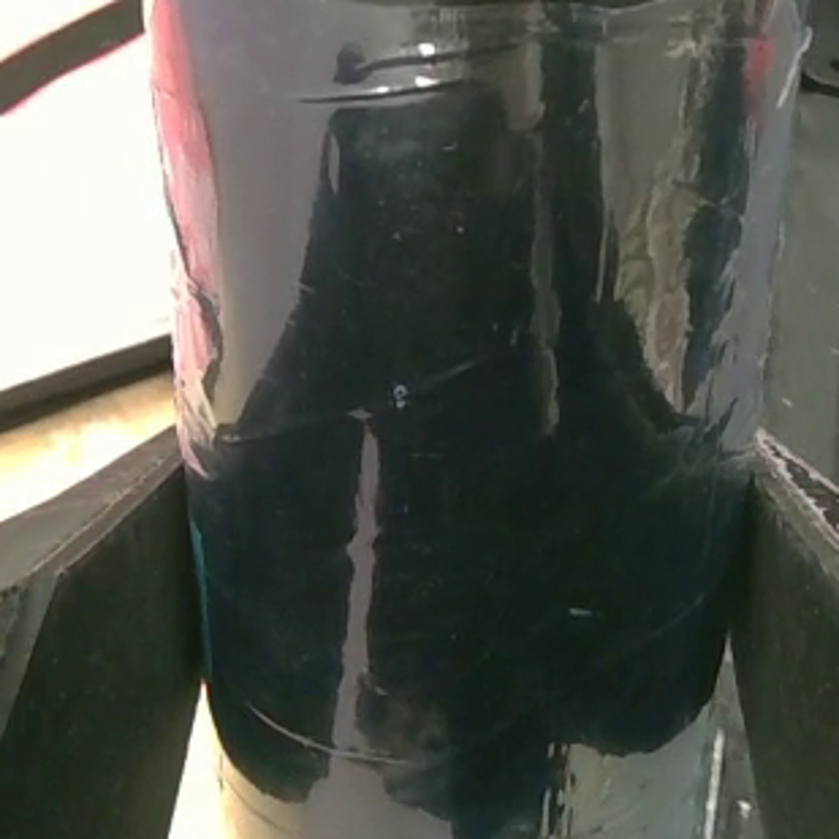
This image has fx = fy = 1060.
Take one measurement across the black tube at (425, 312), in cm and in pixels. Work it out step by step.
True span ≈ 5.6 cm
Endpoints: (179, 306), (765, 321)
Span in the image = √((765 − 179)² + (321 − 306)²) = 586 px
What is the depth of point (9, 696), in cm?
8.2
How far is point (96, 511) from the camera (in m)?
0.105
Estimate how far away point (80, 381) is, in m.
0.341
